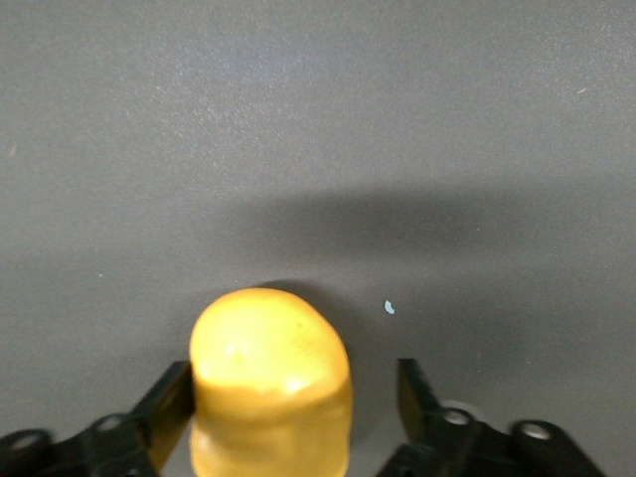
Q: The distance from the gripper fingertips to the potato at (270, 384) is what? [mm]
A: Something like 39mm.
